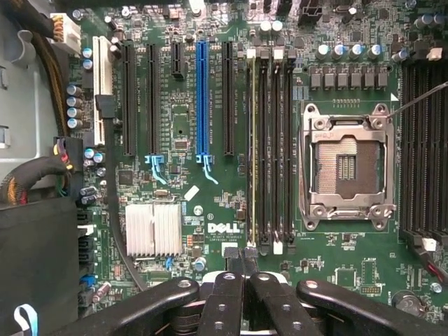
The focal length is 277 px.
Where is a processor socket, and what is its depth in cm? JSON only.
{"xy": [345, 164], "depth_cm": 22.4}
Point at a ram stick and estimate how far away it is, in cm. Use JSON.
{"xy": [252, 151], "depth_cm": 21.8}
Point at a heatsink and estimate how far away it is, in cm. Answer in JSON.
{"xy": [152, 230], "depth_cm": 22.8}
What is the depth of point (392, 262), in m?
0.229
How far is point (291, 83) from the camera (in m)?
0.223
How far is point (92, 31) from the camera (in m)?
0.232
